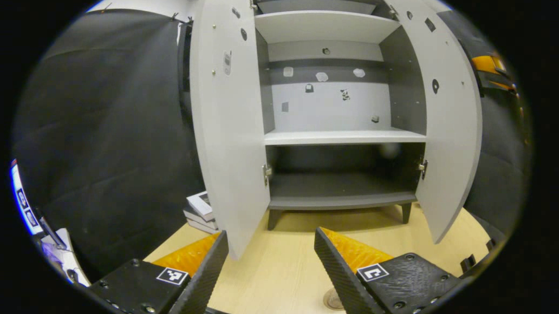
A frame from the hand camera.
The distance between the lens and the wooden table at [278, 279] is 31 centimetres.
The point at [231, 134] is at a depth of 24 centimetres.
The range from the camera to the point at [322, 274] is 31 centimetres.
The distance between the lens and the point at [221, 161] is 21 centimetres.
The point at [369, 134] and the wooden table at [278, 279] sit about 46 centimetres from each other.
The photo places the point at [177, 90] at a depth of 83 centimetres.
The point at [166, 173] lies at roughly 81 centimetres from the camera.
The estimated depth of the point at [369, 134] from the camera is 40 centimetres.
